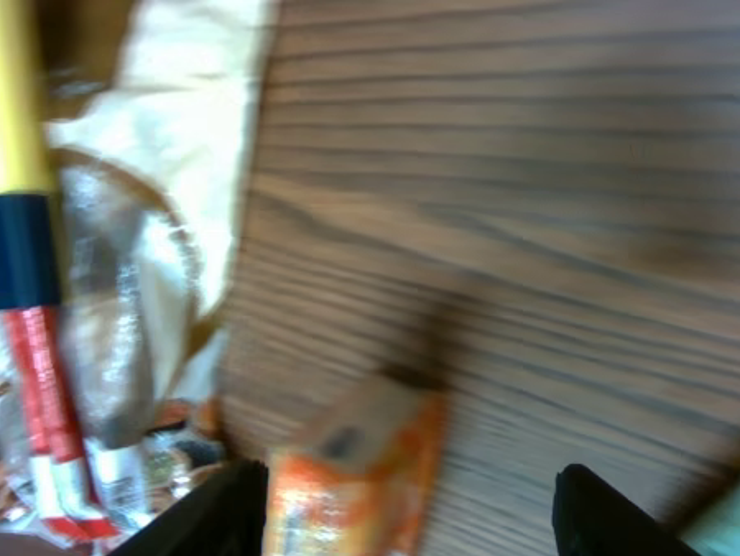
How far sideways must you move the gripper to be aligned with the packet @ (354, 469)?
13 millimetres left.
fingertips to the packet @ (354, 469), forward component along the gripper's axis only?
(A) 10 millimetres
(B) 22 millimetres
B
